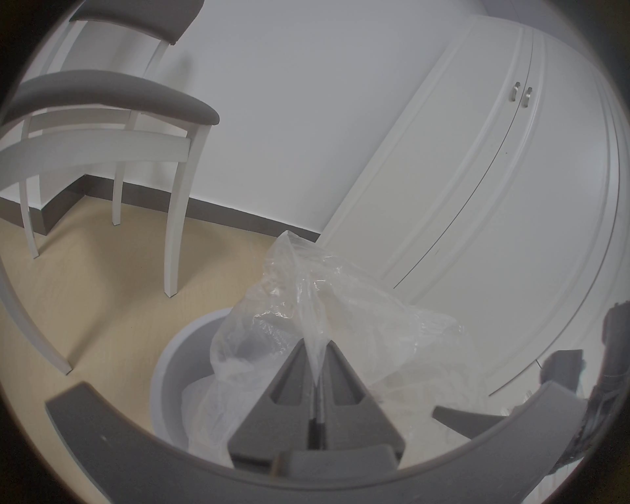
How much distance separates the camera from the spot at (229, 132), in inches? About 19.7 inches from the camera.
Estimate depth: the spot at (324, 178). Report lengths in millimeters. 806 millimeters.
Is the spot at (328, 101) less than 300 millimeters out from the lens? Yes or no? no
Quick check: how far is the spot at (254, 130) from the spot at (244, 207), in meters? ~0.336 meters
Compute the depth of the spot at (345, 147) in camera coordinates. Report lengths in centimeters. About 72.7 centimeters.
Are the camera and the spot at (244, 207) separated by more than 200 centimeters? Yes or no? no
